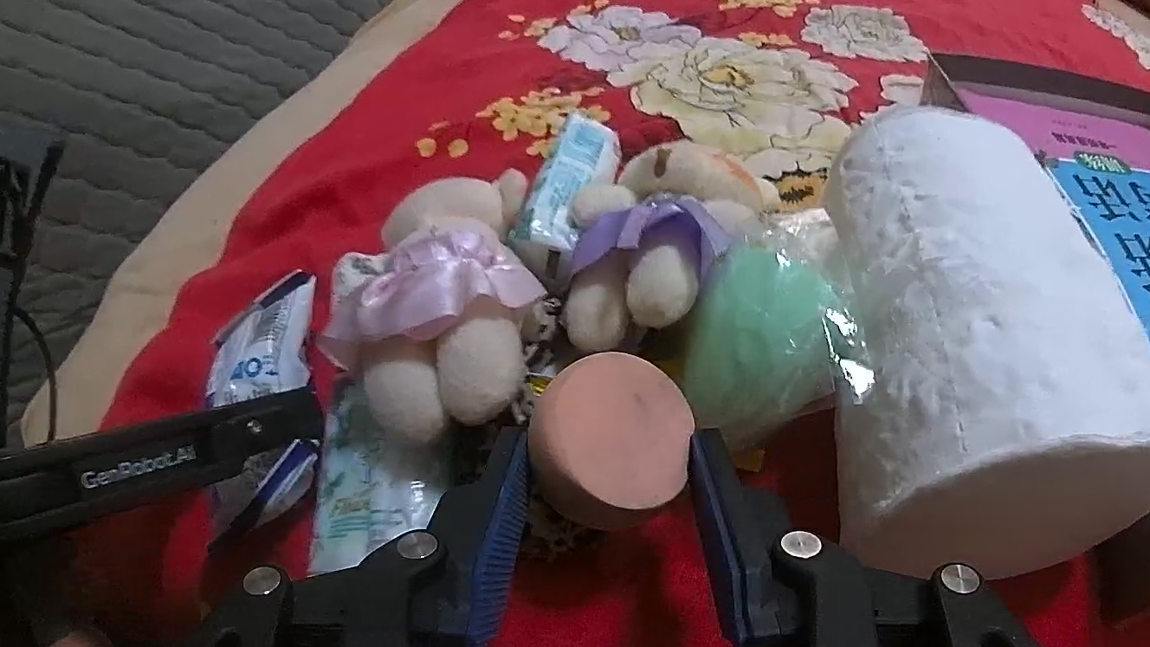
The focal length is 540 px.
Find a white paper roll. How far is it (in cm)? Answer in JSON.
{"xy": [988, 352], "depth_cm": 8.4}
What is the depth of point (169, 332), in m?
0.233
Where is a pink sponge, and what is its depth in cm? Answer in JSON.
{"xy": [616, 443], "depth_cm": 11.1}
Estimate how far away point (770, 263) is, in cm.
13.3
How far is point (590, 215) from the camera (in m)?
0.175
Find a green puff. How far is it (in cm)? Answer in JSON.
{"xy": [754, 344], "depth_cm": 12.8}
